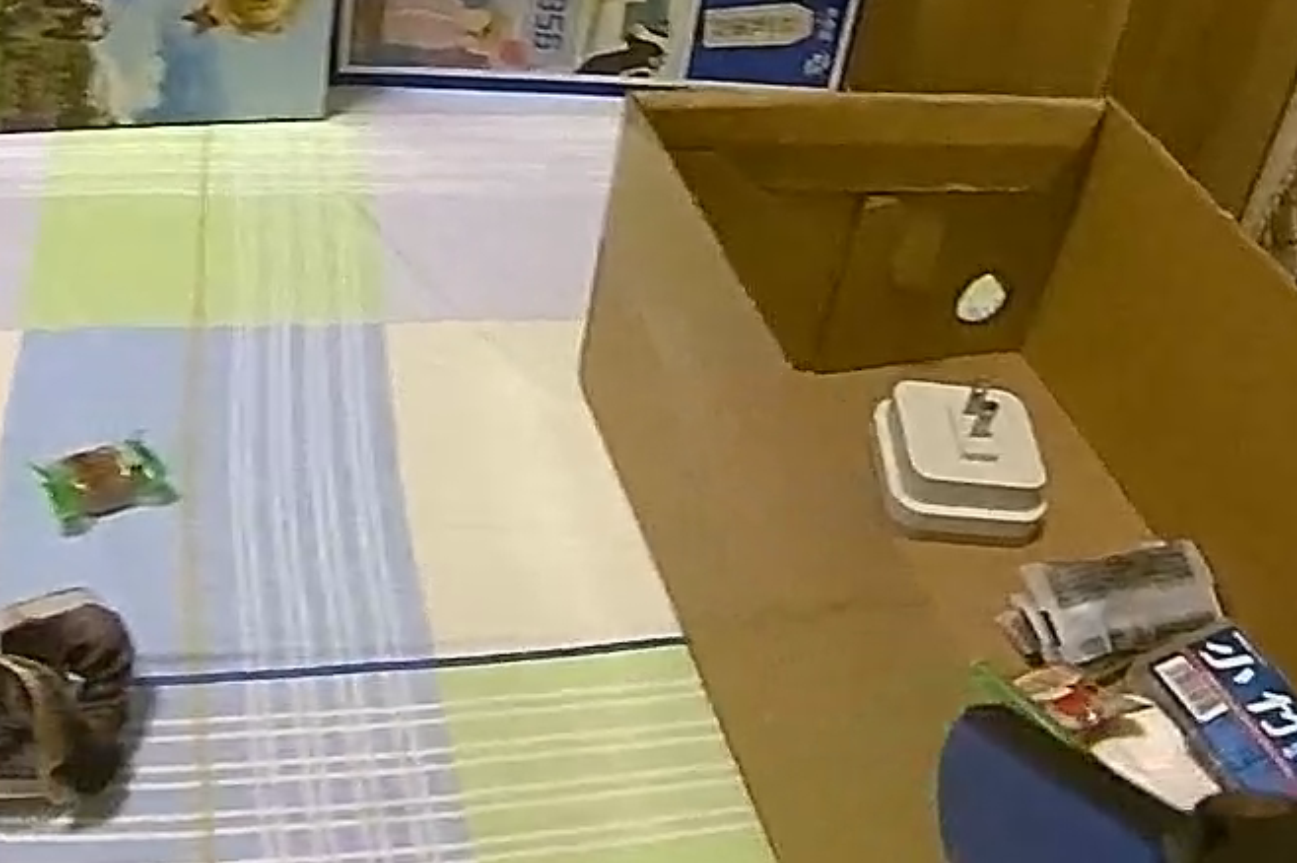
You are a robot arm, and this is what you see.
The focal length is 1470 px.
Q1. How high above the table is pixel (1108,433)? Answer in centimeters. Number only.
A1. 1.9

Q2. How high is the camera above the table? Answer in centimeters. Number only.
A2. 37.0

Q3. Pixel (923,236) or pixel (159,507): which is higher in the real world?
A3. pixel (923,236)

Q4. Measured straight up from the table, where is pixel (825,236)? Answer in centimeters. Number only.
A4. 7.4

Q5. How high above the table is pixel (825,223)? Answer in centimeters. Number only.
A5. 8.0

